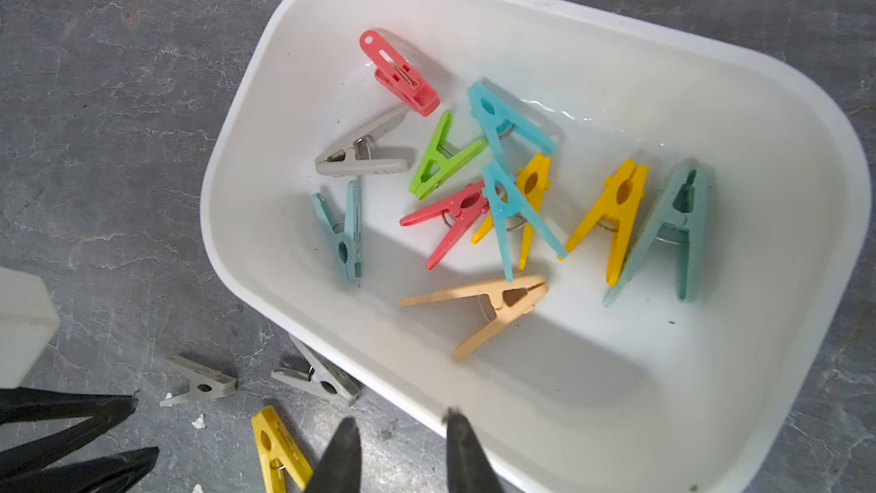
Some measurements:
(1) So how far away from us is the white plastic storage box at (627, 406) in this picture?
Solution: about 0.178 m
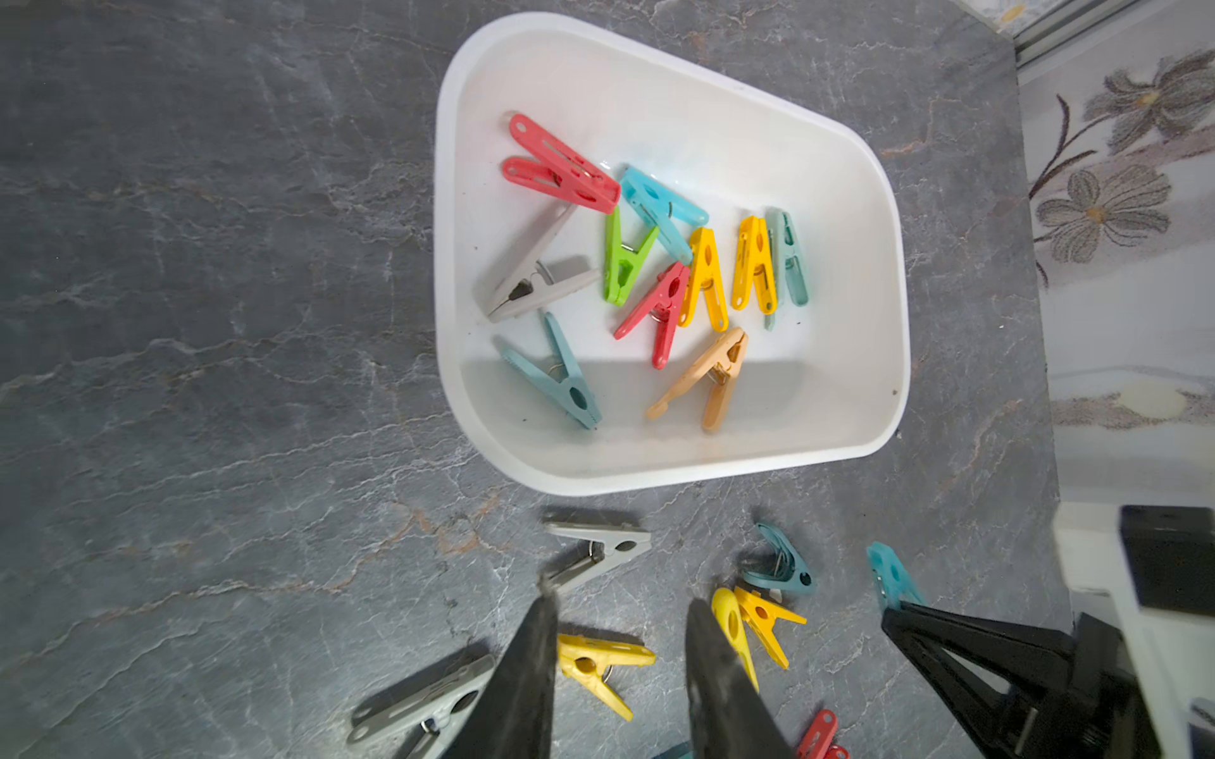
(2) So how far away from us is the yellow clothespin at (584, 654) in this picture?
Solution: about 0.196 m
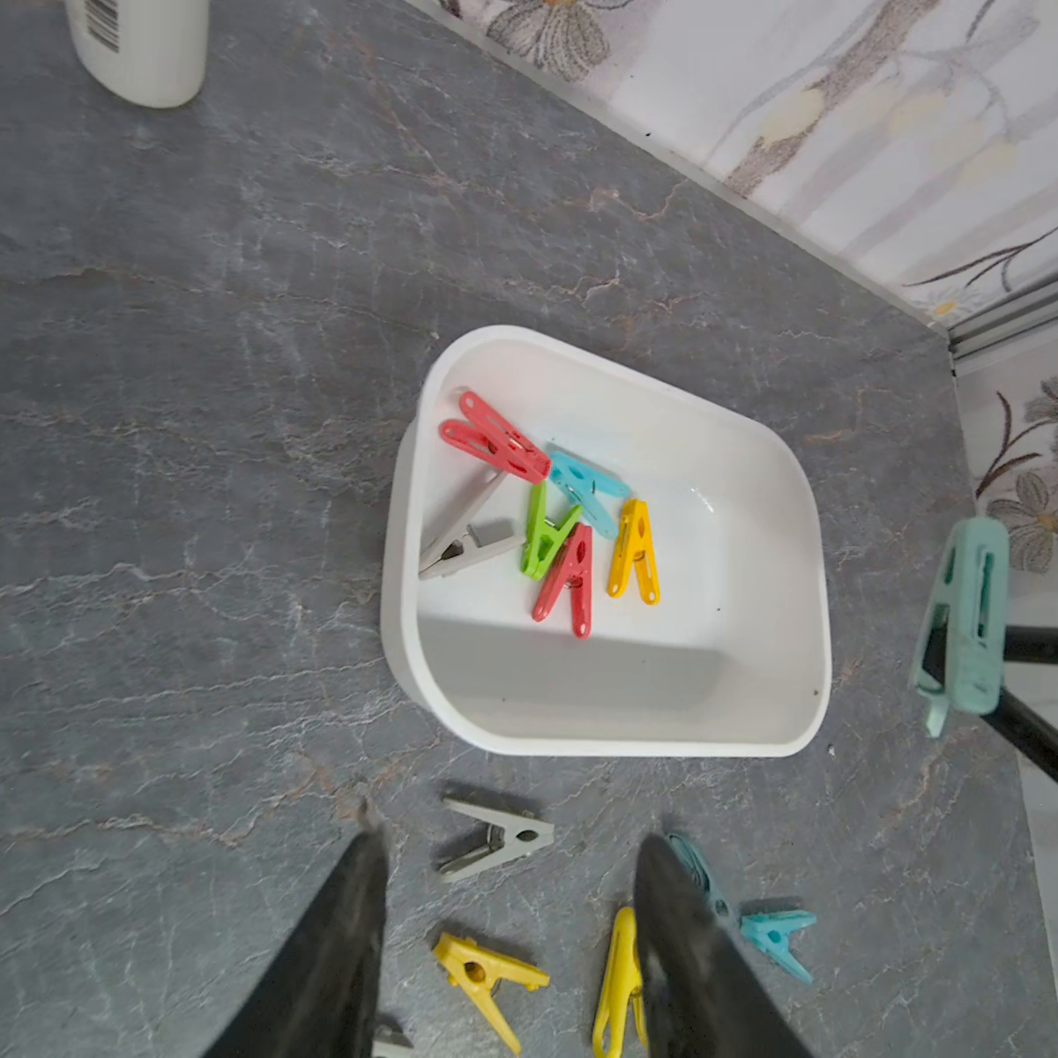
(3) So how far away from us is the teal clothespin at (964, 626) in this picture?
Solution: about 0.186 m
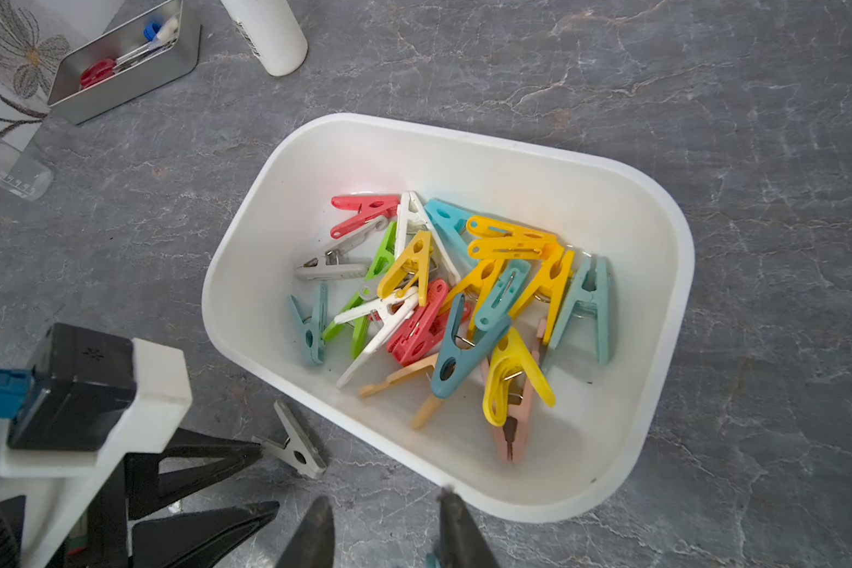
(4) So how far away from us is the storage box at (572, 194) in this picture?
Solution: about 0.200 m
